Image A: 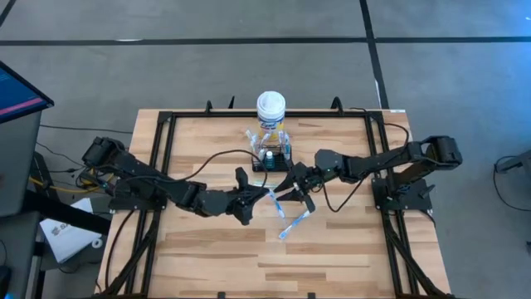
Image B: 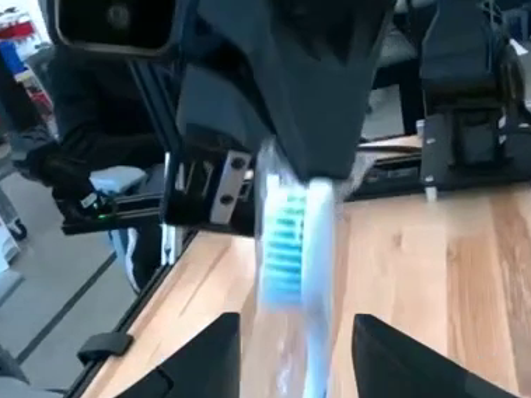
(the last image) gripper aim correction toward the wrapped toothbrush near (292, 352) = left 0.001 m / down 0.006 m
